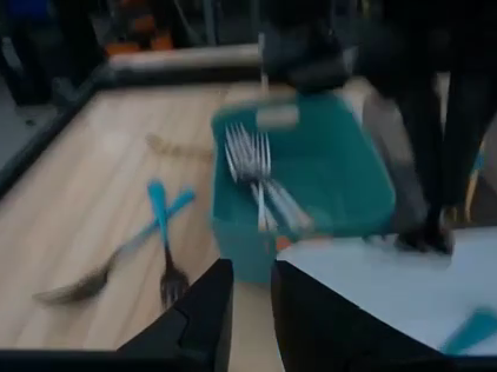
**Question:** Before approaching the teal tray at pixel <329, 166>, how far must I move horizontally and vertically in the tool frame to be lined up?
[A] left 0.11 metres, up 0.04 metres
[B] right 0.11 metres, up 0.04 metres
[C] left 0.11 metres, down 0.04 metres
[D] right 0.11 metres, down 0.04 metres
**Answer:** [D] right 0.11 metres, down 0.04 metres

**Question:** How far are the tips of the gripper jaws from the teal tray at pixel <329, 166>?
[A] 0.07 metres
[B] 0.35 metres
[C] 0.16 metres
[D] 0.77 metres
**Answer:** [B] 0.35 metres

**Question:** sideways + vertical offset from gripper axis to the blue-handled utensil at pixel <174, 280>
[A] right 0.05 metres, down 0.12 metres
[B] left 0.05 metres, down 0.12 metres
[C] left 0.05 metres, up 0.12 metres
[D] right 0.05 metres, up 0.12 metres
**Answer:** [B] left 0.05 metres, down 0.12 metres

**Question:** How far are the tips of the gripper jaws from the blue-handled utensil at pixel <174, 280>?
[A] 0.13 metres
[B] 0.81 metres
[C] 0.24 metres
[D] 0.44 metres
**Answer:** [C] 0.24 metres

